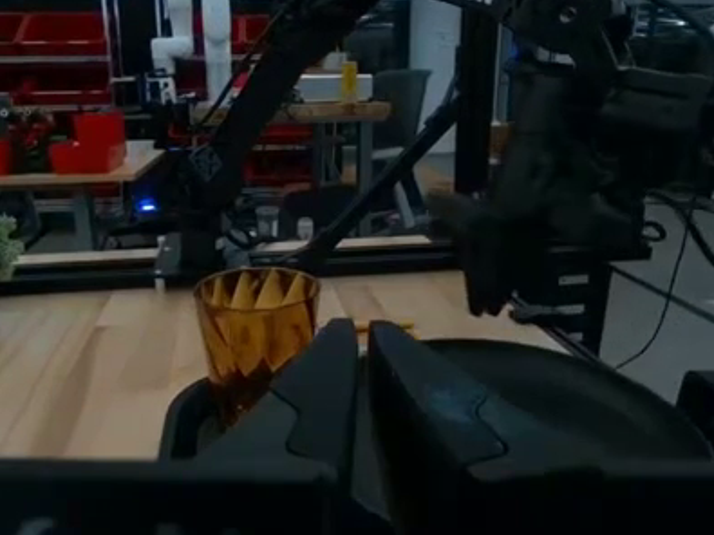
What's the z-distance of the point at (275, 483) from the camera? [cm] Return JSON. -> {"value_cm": 3.6}
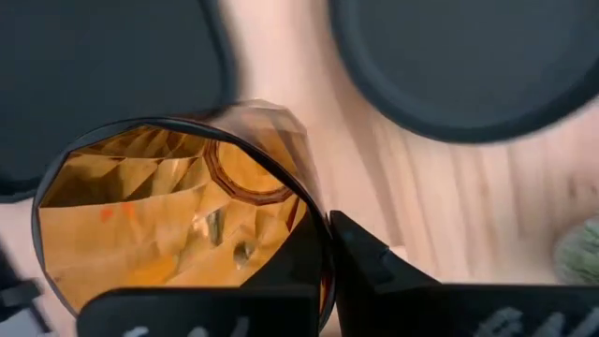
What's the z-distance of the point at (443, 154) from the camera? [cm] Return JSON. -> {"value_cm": 30.4}
